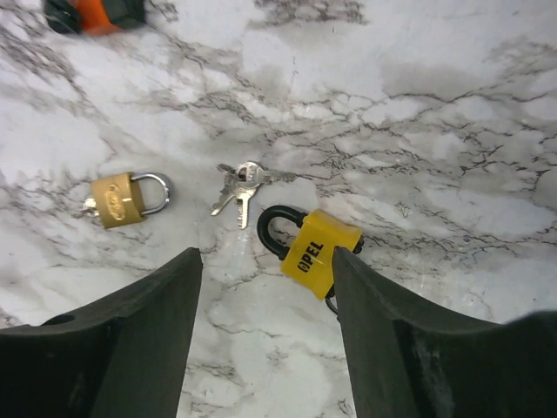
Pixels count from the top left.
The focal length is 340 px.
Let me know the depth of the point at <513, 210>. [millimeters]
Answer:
205 mm
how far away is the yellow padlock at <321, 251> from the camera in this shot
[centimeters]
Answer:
20.3 cm
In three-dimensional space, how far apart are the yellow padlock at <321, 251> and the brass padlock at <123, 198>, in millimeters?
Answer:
144 mm
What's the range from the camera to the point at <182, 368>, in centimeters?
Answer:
11.6 cm
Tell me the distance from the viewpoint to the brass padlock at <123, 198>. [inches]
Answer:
9.5 in
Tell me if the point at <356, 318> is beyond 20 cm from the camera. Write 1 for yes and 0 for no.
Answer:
0
